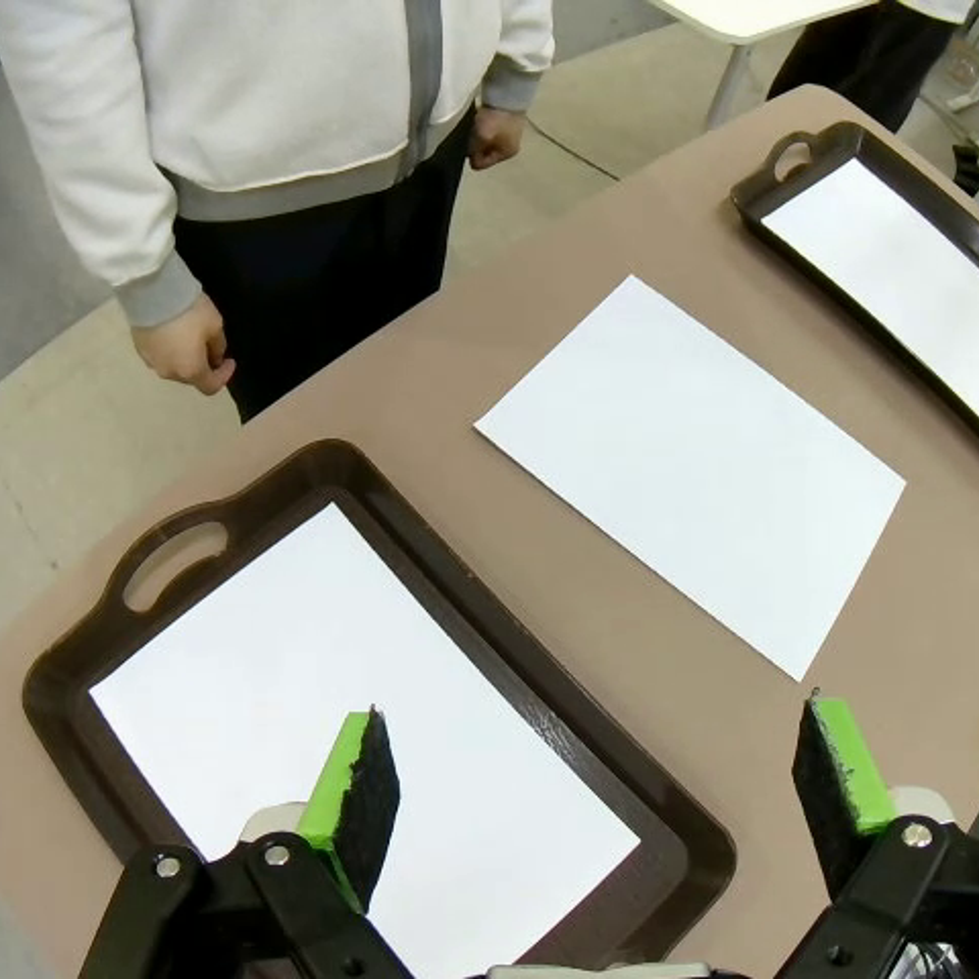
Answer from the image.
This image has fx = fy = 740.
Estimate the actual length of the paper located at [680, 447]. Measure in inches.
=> 11.6 inches.
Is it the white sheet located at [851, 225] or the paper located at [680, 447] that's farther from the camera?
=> The white sheet.
